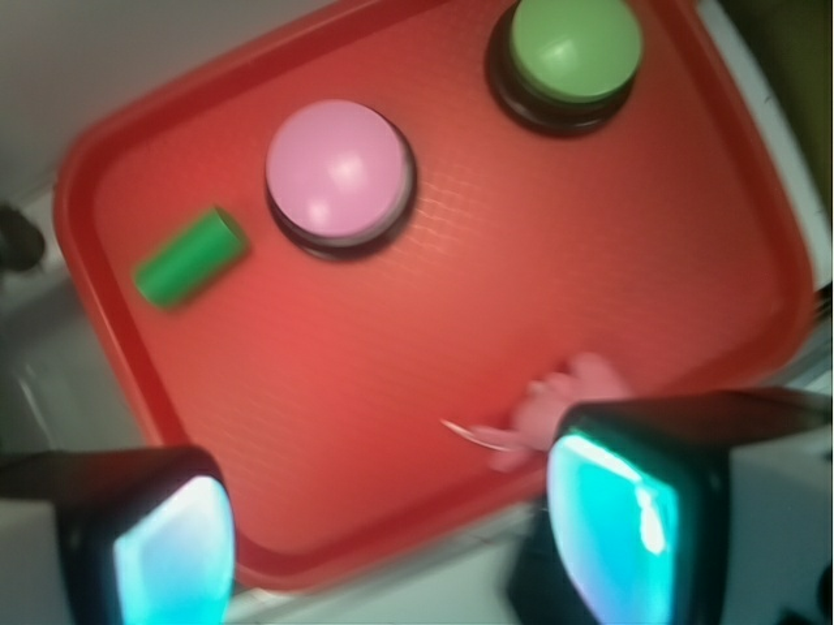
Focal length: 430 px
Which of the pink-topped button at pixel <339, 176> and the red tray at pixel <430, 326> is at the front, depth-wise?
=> pink-topped button
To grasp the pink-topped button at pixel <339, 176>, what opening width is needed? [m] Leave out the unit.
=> 0.075
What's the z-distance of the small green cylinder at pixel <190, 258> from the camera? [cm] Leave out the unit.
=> 23.7
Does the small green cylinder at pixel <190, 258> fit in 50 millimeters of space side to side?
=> Yep
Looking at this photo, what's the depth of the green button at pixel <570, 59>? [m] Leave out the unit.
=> 0.214
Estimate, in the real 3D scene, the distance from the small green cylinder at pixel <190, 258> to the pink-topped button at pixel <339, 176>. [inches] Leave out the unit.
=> 3.8
